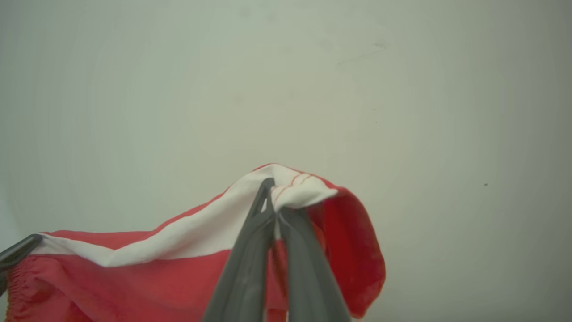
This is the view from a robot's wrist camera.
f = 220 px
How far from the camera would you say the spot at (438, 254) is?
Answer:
About 45.3 cm
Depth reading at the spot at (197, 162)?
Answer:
About 52.5 cm
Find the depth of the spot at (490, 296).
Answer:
About 43.2 cm
